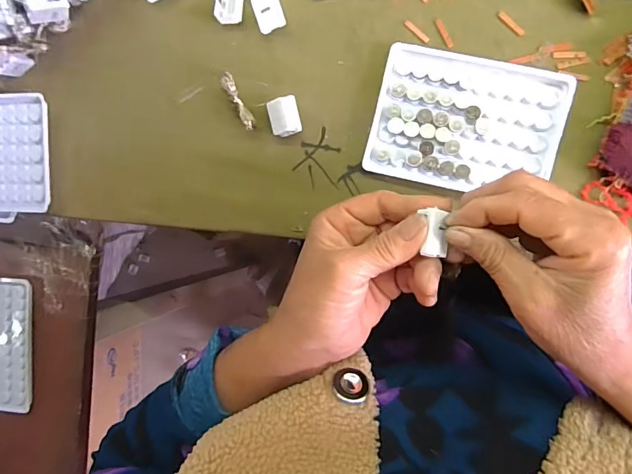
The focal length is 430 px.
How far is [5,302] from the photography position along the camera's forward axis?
425 millimetres

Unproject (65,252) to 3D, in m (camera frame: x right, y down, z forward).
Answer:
(-0.237, 0.015, 0.420)

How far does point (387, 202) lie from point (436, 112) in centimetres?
8.8

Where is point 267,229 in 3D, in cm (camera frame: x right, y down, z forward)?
(-3.7, -0.6, 33.9)

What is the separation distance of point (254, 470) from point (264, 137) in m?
0.226

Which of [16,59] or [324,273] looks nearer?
[324,273]

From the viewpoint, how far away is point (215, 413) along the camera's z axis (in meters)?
0.295

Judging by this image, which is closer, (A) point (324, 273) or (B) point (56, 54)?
(A) point (324, 273)

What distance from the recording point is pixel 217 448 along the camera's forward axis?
240mm

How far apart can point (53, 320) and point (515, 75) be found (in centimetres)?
45.7

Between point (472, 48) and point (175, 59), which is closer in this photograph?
point (472, 48)

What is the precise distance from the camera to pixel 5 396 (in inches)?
17.04

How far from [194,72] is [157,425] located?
0.270 meters

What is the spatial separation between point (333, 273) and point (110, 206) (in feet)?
0.701

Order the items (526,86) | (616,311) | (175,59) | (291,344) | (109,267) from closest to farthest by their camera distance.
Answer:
(616,311) → (291,344) → (526,86) → (175,59) → (109,267)

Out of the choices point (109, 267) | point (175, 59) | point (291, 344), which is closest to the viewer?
point (291, 344)

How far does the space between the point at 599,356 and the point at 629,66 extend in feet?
0.662

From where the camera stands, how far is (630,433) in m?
0.247

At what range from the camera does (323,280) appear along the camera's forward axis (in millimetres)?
247

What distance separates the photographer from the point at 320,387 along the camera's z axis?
0.269m

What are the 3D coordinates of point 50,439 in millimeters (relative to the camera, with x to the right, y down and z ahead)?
(-258, 198, 432)

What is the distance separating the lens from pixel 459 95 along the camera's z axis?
0.306 metres

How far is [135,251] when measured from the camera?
3.826ft
